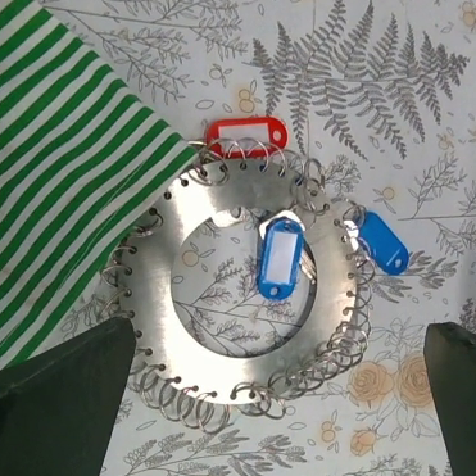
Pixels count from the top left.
**Question:** Of left or right, which half of the picture contains the part of the green-and-white striped cloth at column 19, row 155?
**Answer:** Left.

**Question:** Looking at this photo directly, which side of the picture is the green-and-white striped cloth at column 19, row 155 on, left or right?
**Answer:** Left.

